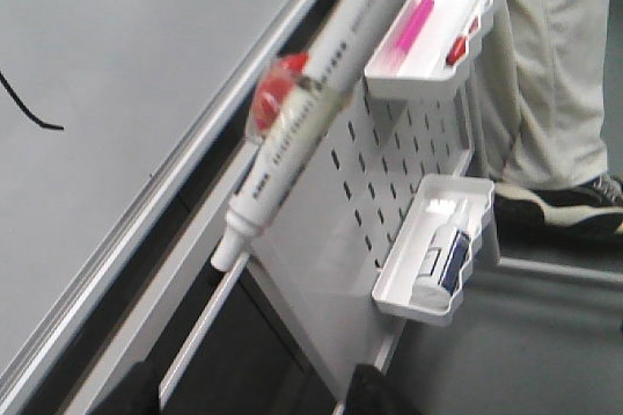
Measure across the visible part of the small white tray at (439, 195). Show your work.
Real span ≈ 8.6 cm
Edge pixels: (400, 233), (472, 258)
Apparent span = sqrt((472 - 400)^2 + (258 - 233)^2) = 76 px
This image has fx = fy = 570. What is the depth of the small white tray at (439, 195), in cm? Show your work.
Distance = focal length * real span / apparent span = 570 * 8.6 / 76 = 64.5 cm
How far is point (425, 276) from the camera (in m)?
0.612
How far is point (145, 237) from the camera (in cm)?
33.0
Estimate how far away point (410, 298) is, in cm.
62.2
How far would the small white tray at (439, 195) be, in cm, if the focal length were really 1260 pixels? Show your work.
Distance = focal length * real span / apparent span = 1260 * 8.6 / 76 = 142.6 cm
